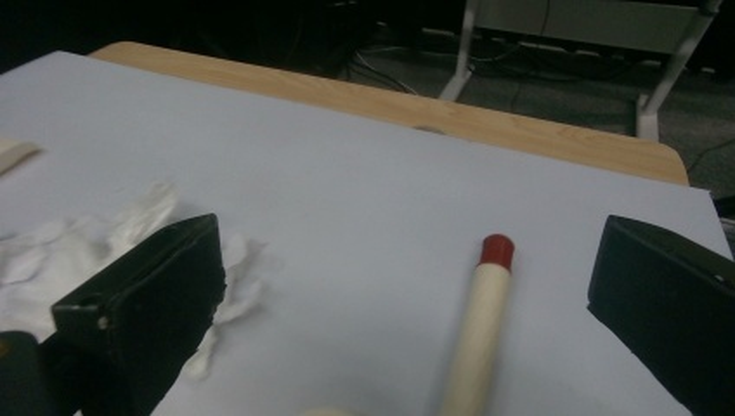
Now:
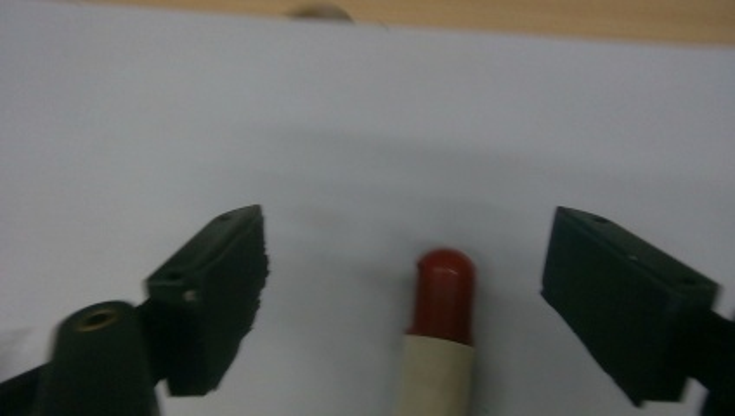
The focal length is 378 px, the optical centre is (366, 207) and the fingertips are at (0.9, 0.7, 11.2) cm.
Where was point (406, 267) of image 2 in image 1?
[476, 241]
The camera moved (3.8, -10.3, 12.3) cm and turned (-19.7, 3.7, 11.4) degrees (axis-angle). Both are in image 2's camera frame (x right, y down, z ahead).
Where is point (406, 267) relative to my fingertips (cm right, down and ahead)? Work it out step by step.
In image 1: (476, 241)
Lens distortion: small
Corrected for the turn = (476, 241) rotated by (19.7, -3.7, -11.4) degrees = (445, 89)
Shift in y = 89 - 267 = -178 px
Pixels from centre = 89 - 207 = -118 px
Depth = (focal length · move down - pixels from centre · move ahead) / shift = (378 · (-10.3) - (-118) · 12.3) / (-178) = (-3893.4 - (-1451.4)) / (-178) = -2442 / (-178) = 13.7 cm
Right of the camera = (x - centre x) · depth / focal length = (406 - 366) · 13.7 / 378 = 1.4 cm
Down from the camera = (y - centre y) · depth / focal length = (267 - 207) · 13.7 / 378 = 2.2 cm
From the fingertips = (right, down, depth) - fingertips = (1.4, 2.2, 13.7) - (0.9, 0.7, 11.2) = (0.5, 1.5, 2.5) cm
Would closing now pinch that exact spot? no
